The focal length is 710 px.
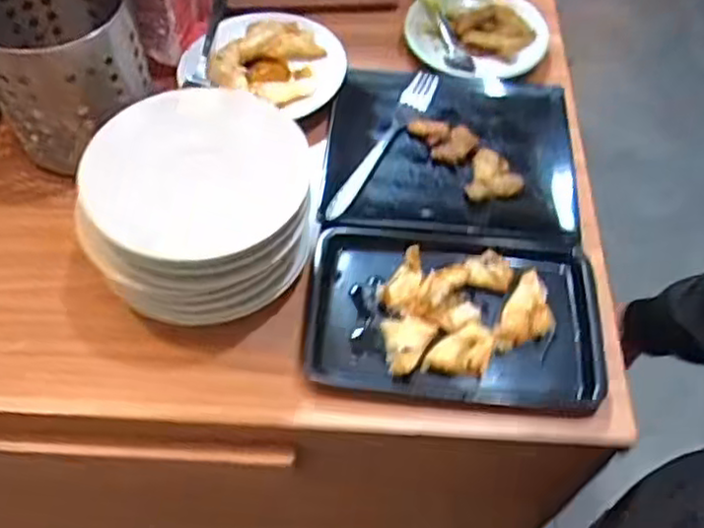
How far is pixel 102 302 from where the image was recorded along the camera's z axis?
523 mm

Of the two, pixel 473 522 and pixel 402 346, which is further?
pixel 473 522

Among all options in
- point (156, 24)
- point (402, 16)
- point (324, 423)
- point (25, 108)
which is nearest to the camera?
point (324, 423)

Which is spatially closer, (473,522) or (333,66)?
(333,66)

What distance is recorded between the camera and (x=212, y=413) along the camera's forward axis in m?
0.476

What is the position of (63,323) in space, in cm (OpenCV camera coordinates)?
(-20.9, 4.3, 51.3)

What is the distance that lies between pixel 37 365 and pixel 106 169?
0.502 feet

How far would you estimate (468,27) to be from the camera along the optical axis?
0.689 meters

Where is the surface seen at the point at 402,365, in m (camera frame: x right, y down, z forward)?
(0.034, 0.069, 0.478)

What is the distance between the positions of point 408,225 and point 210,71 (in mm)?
245

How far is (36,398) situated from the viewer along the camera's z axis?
1.570 feet

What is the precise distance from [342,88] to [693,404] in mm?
680

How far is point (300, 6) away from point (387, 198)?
0.279m

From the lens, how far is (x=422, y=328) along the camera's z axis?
0.501 metres

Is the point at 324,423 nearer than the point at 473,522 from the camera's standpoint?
Yes

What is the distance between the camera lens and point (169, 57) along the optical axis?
626 millimetres

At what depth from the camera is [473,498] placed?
108.4 cm

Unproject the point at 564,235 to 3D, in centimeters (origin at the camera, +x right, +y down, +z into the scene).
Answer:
(16.1, -2.1, 53.7)

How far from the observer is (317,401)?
0.483m

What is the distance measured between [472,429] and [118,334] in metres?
0.259

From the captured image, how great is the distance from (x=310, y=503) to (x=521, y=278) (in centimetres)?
70.7

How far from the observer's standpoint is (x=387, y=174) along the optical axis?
0.576 metres

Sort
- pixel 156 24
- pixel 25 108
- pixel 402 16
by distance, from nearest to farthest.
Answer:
pixel 25 108
pixel 156 24
pixel 402 16
